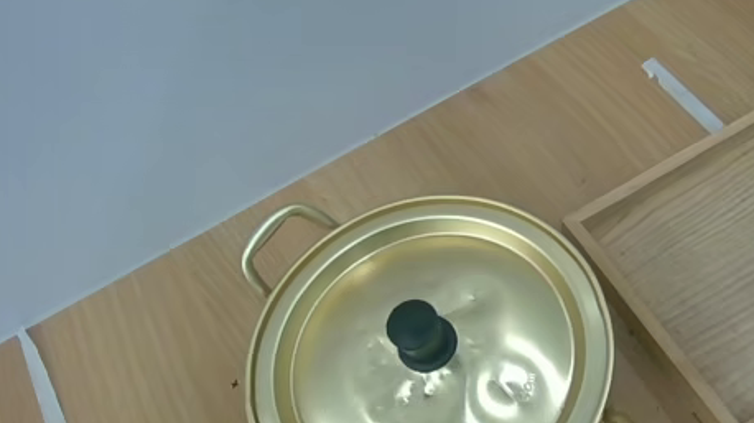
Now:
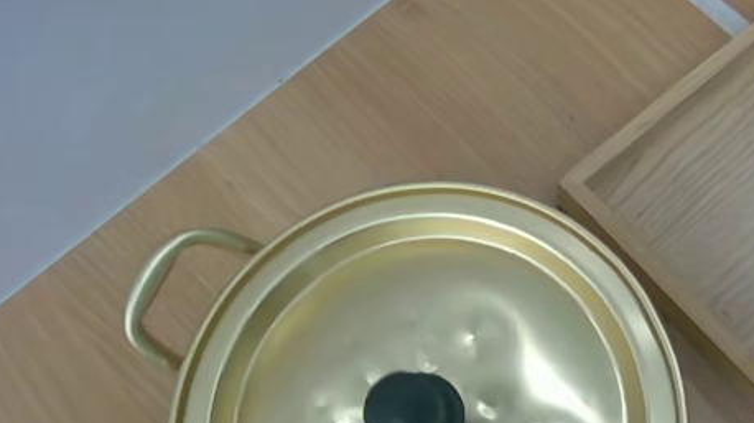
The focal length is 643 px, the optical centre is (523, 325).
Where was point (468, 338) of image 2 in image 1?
[469, 298]
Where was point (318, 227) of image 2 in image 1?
[381, 217]
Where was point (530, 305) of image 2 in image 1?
[517, 284]
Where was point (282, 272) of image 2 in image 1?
[351, 243]
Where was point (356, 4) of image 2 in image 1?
[440, 88]
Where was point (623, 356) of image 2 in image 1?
[575, 326]
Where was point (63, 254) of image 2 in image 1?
[197, 235]
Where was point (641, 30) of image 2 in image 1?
[646, 126]
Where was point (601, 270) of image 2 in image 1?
[570, 266]
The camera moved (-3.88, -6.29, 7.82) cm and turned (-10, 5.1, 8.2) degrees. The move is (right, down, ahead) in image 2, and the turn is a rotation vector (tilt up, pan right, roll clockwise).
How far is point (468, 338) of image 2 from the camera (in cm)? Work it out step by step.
In image 1: (469, 298)
Lens distortion: small
Without the rotation = (469, 298) rotated by (10, -5.1, -8.2) degrees = (397, 195)
Shift in y = 195 - 338 = -143 px
Pixels from centre = 195 - 325 = -130 px
Depth = (focal length × move down - pixels from centre × move ahead) / shift = (643 × (-6.29) - (-130) × 7.82) / (-143) = (-4044.47 - (-1016.6)) / (-143) = -3027.87 / (-143) = 21.2 cm
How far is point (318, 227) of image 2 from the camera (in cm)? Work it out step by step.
In image 1: (381, 217)
Lens distortion: small
Without the rotation = (381, 217) rotated by (10, -5.1, -8.2) degrees = (288, 120)
Shift in y = 120 - 227 = -107 px
Pixels from centre = 120 - 325 = -205 px
Depth = (focal length × move down - pixels from centre × move ahead) / shift = (643 × (-6.29) - (-205) × 7.82) / (-107) = (-4044.47 - (-1603.1)) / (-107) = -2441.37 / (-107) = 22.8 cm
